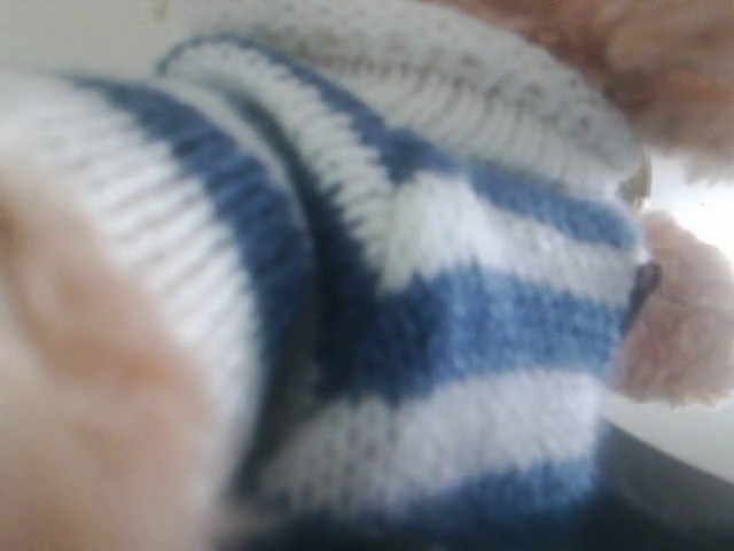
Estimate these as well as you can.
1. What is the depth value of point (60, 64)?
Roughly 22.9cm.
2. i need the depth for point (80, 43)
About 23.4cm from the camera.
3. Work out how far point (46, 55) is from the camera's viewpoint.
I'd estimate 22.6cm.
